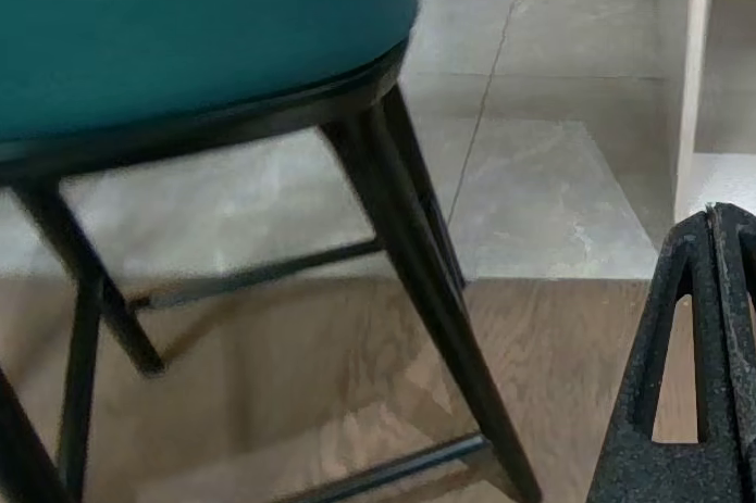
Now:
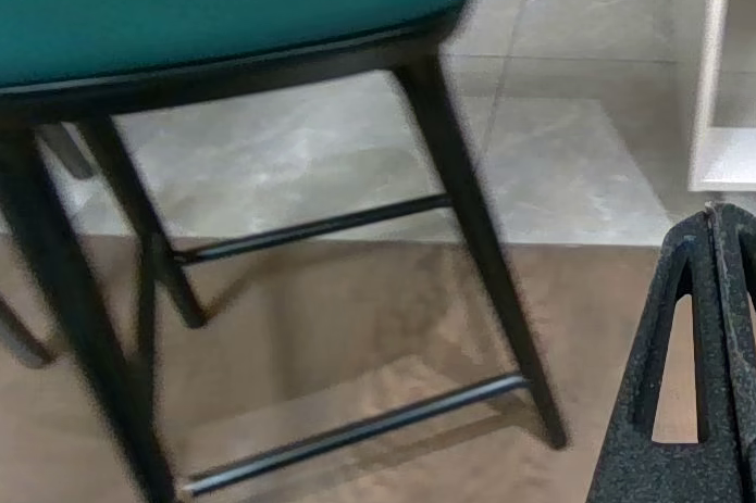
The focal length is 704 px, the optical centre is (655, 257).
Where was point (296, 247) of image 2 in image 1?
[261, 283]
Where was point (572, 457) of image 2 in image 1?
out of view
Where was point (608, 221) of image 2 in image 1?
[590, 252]
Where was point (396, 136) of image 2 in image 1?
hidden
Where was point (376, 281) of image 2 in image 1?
[343, 321]
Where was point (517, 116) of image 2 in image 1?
[498, 139]
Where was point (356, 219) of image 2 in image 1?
[318, 259]
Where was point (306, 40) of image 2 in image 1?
[204, 107]
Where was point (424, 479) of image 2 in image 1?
out of view
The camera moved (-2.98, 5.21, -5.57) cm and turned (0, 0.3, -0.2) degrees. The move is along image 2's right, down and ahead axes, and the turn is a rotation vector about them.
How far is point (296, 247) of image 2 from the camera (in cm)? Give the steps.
Match in image 1: (261, 283)
Lens distortion: small
With the camera's turn undone = (261, 283) rotated by (0, -0.3, 0.2) degrees = (256, 282)
Disparity in x = 256 - 296 = -40 px
Pixels from centre = 256 - 655 = -399 px
Depth = (focal length * move right - pixels from centre * move ahead) / disparity = (704 * (-2.98) - (-399) * (-5.57)) / (-40) = (-2097.92 - 2222.43) / (-40) = -4320.35 / (-40) = 108.0 cm
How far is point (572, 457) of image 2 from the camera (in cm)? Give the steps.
Match in image 1: out of view, so can't triangulate
Estimated depth ~ 84.6 cm
